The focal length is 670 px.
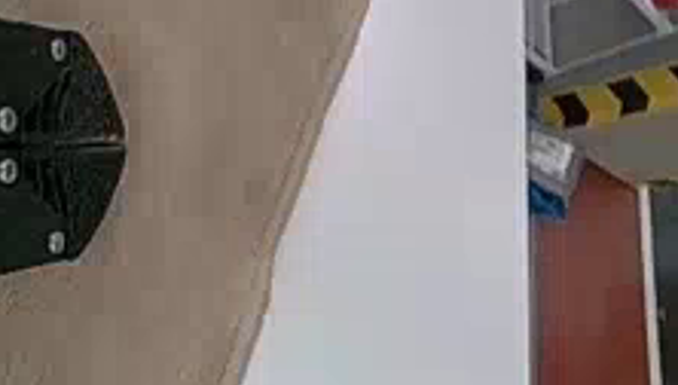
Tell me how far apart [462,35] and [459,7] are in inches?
0.78

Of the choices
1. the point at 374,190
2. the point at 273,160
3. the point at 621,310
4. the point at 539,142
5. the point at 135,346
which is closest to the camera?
the point at 135,346

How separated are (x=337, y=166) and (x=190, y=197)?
3.48 inches

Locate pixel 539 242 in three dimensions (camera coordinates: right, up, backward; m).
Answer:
(0.651, -0.162, -2.170)

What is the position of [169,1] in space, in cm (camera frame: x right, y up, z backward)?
(-6.9, 7.8, -26.5)

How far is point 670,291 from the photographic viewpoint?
2.93 m

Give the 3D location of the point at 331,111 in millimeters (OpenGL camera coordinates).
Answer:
(-4, 41, -332)

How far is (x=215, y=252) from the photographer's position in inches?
10.64

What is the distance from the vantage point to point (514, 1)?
19.03 inches

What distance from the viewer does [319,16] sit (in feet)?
1.07

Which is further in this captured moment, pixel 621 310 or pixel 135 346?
pixel 621 310

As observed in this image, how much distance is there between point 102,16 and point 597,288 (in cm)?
244.1

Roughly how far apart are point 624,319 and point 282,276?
2.55 meters

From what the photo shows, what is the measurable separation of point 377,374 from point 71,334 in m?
0.15

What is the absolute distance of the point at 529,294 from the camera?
6.900 feet

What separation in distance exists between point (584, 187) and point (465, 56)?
7.242 feet

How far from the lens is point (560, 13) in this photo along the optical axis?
2.14 meters

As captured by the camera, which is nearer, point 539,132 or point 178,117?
point 178,117

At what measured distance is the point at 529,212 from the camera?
82.33 inches

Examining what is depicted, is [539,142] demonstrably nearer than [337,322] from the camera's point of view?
No

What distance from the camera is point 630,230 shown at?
2.72 m

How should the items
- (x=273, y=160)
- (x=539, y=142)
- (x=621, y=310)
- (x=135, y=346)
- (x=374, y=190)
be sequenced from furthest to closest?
(x=621, y=310), (x=539, y=142), (x=374, y=190), (x=273, y=160), (x=135, y=346)

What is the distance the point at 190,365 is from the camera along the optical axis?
257mm
